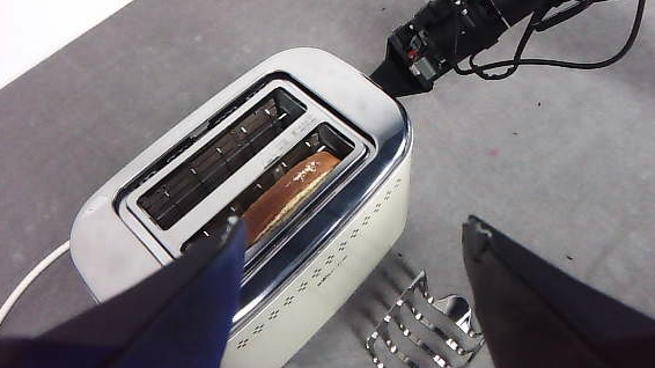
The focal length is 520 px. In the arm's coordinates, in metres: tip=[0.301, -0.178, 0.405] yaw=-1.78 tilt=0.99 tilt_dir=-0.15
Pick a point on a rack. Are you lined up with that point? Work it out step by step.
Rack: at (422, 343)
Going straight down, the gripper lands: below the picture
Error right in the picture ≈ 0.027 m
Error up in the picture ≈ 0.071 m
Picture right, in the arm's axes = (cos(yaw), sin(yaw)) = (cos(-1.78), sin(-1.78)) = (-0.208, -0.978)
Picture up, in the arm's axes = (-sin(yaw), cos(yaw)) = (0.978, -0.208)
Move = error right × picture right + error up × picture up = 0.027 × (-0.208, -0.978) + 0.071 × (0.978, -0.208) = (0.064, -0.041) m
Target = tip + move = (0.301, -0.178) + (0.064, -0.041) = (0.365, -0.219) m
Distance to move = √(0.064² + (-0.041)²) = 0.076 m
Lined up (within 0.02 m)? 0.076 ≥ 0.02, so no
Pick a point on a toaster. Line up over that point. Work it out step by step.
Toaster: at (323, 152)
Going straight down, the gripper lands: below the picture
Error right in the picture ≈ -0.043 m
Error up in the picture ≈ 0.169 m
Picture right, in the arm's axes = (cos(yaw), sin(yaw)) = (cos(-1.78), sin(-1.78)) = (-0.208, -0.978)
Picture up, in the arm's axes = (-sin(yaw), cos(yaw)) = (0.978, -0.208)
Move = error right × picture right + error up × picture up = -0.043 × (-0.208, -0.978) + 0.169 × (0.978, -0.208) = (0.174, 0.007) m
Target = tip + move = (0.301, -0.178) + (0.174, 0.007) = (0.475, -0.171) m
Distance to move = √(0.174² + 0.007²) = 0.174 m
Lined up before the move (within 0.02 m)? 0.174 ≥ 0.02, so no
